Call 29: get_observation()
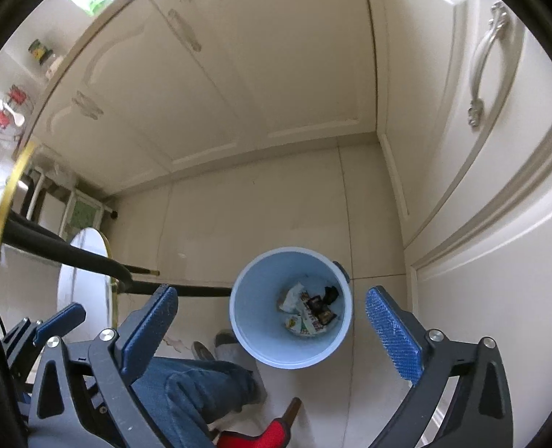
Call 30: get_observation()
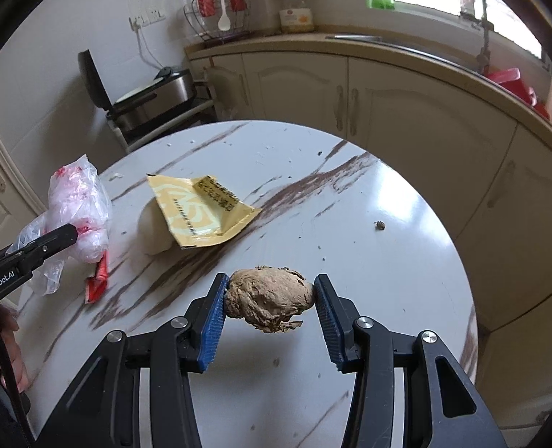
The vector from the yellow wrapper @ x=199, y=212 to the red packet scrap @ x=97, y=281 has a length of 127 mm.
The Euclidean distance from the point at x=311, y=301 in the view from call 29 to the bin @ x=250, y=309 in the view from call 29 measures 204 mm.
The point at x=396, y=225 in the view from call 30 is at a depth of 178 mm.
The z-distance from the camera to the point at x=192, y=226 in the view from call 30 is 170 mm.
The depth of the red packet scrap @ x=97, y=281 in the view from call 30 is 159 mm.
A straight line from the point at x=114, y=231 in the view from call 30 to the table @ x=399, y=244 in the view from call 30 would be 302 mm long.
